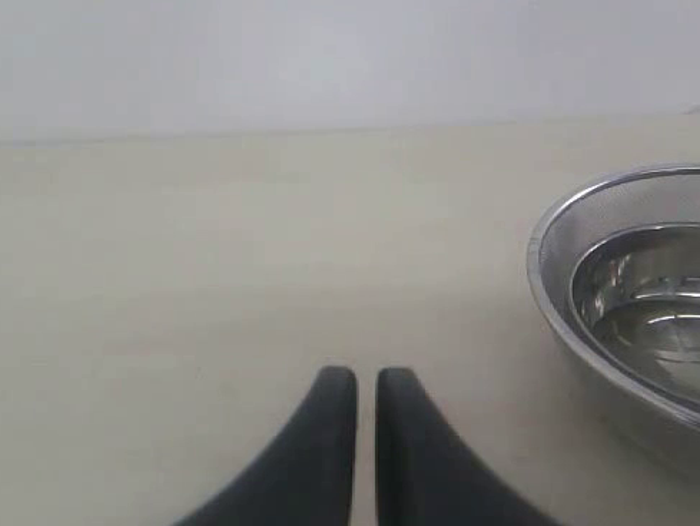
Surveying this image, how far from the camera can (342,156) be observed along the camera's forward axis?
2.068ft

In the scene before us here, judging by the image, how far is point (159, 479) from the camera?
0.34m

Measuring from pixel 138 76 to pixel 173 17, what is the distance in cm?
6.7

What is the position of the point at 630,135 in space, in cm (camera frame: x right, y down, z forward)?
(25.5, -11.6, 63.2)

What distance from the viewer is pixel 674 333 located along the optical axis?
0.35m

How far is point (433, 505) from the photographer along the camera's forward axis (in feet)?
0.24

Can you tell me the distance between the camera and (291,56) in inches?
24.99

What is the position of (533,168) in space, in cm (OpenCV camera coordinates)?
(15.5, -8.0, 58.9)

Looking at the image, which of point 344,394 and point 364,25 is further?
point 364,25

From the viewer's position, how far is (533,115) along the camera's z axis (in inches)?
26.21

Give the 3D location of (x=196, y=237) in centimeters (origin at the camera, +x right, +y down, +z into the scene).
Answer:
(-11.2, -1.9, 52.2)

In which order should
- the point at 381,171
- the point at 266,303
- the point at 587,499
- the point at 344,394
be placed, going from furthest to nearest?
1. the point at 381,171
2. the point at 266,303
3. the point at 587,499
4. the point at 344,394

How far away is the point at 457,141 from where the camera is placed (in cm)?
64.7

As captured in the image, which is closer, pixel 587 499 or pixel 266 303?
pixel 587 499

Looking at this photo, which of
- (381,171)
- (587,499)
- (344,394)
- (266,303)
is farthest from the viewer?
(381,171)

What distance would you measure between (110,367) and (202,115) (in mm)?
332

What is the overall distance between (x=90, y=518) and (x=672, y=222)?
31.9 centimetres

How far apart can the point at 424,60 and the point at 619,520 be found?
44.5 centimetres

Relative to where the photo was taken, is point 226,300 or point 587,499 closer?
point 587,499

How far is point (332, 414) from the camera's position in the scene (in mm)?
96

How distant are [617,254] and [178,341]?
0.25 metres

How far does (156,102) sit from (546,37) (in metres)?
0.36

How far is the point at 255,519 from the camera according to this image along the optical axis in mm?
70
